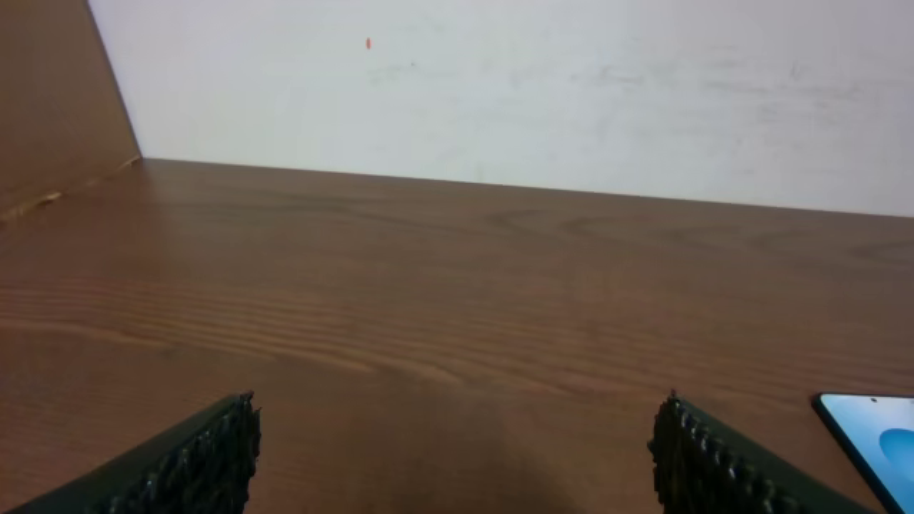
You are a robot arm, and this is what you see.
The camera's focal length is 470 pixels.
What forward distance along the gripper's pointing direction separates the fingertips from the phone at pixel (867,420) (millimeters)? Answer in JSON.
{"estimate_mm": 147}

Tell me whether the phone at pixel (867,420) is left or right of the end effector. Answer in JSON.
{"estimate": "right"}

